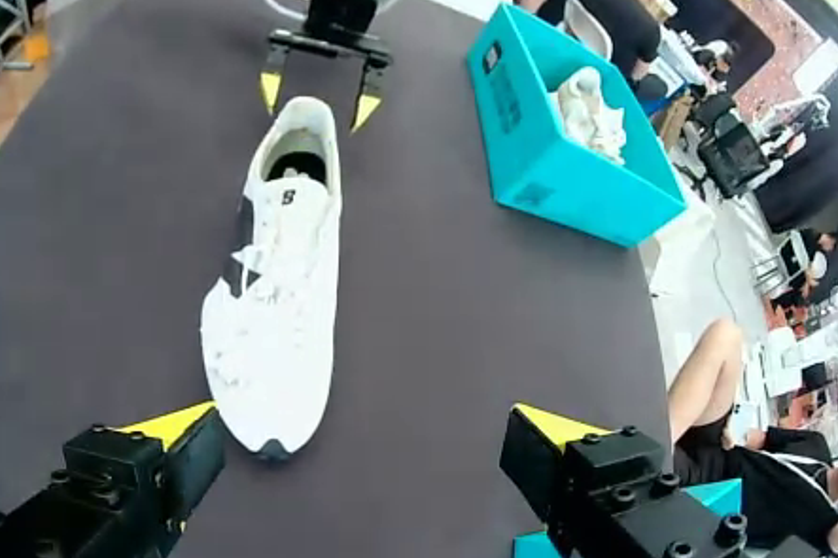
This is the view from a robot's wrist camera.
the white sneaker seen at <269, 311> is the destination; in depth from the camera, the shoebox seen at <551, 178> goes closer
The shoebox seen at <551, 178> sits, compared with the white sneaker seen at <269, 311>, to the right in the photo.
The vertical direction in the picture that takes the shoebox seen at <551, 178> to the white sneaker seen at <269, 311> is down.
